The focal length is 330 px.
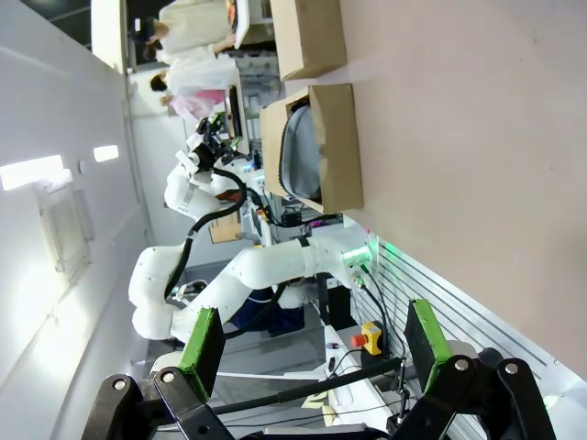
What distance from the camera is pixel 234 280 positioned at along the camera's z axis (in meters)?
0.900

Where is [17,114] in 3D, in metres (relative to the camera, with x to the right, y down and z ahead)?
(-2.007, -0.819, 1.733)

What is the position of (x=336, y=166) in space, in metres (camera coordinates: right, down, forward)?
(0.080, -0.113, 0.616)

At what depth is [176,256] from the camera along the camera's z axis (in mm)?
1005

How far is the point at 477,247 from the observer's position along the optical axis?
35.3 cm

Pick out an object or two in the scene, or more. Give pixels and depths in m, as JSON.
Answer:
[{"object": "box", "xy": [334, 150], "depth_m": 0.608}]

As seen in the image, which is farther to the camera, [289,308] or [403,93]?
[289,308]

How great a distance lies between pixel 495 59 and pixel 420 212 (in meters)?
0.250

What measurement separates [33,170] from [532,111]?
2800 mm

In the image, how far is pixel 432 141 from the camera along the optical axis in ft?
1.311

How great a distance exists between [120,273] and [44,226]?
1560 mm

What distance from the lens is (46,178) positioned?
7.019ft

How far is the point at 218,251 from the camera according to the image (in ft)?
14.778

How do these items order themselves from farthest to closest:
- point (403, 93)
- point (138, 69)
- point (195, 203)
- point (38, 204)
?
point (138, 69), point (38, 204), point (195, 203), point (403, 93)

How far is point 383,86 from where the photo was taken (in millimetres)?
481

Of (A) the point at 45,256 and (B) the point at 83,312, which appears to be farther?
(B) the point at 83,312

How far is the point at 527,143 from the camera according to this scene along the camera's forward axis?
253 millimetres

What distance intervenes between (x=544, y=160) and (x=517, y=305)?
15.6cm
